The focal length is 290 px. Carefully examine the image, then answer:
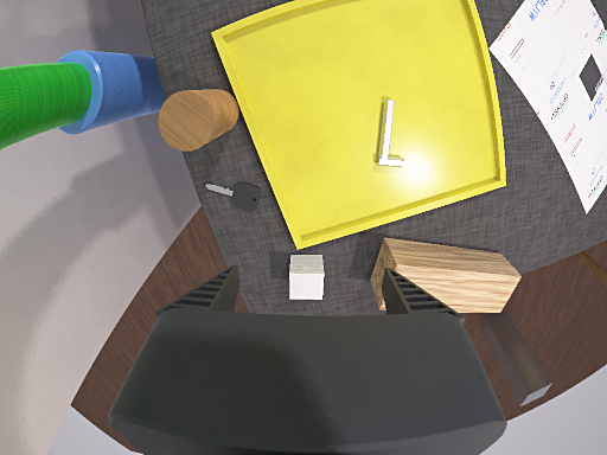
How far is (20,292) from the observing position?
26.2 centimetres

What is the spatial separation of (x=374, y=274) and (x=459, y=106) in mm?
199

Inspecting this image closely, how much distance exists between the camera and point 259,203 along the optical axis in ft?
0.913

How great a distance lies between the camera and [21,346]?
23.7cm

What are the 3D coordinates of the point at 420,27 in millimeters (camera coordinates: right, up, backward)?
(103, 177, -196)

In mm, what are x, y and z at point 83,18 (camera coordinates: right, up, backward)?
(-513, 488, -397)

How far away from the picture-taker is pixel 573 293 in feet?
5.369

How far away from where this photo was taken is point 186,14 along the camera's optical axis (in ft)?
0.632

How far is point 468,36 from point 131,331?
2.318 metres

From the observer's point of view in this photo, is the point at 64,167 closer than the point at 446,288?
No

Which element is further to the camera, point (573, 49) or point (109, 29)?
point (109, 29)

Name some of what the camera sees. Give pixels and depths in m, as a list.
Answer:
- tray (334, 108): 0.234 m
- block (449, 274): 0.254 m
- cylinder (197, 117): 0.170 m
- hex key (387, 138): 0.236 m
- cube (306, 277): 0.278 m

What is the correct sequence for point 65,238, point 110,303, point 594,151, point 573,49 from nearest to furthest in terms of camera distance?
point 573,49, point 594,151, point 65,238, point 110,303

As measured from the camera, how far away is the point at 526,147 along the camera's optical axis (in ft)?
0.798

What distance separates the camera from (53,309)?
0.318 m

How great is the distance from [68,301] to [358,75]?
52.5cm

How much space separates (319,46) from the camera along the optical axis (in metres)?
0.208

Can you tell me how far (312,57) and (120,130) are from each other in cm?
57.9
